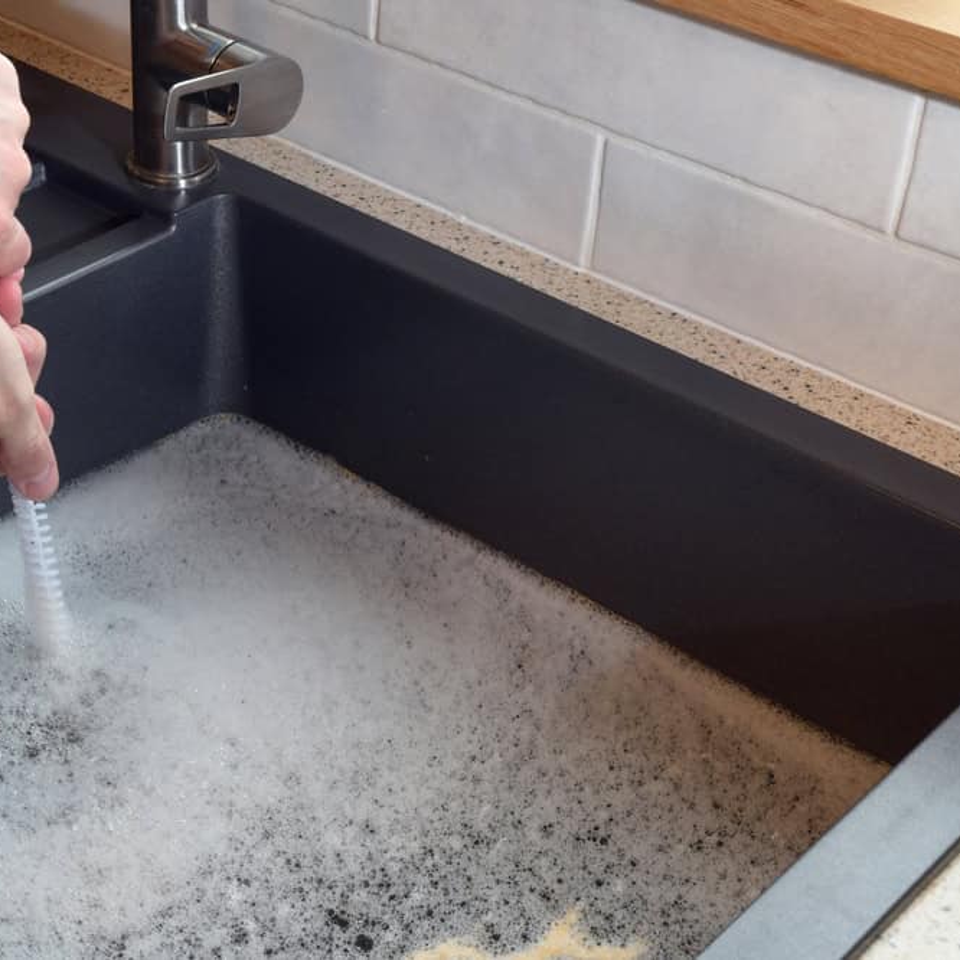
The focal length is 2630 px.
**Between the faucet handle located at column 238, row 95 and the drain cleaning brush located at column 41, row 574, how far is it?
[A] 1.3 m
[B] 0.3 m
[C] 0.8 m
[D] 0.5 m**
[B]

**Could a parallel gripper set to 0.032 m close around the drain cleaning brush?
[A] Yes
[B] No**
[A]

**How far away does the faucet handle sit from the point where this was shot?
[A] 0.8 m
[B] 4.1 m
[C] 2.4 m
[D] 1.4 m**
[D]

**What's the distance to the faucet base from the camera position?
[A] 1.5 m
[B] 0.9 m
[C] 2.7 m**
[A]

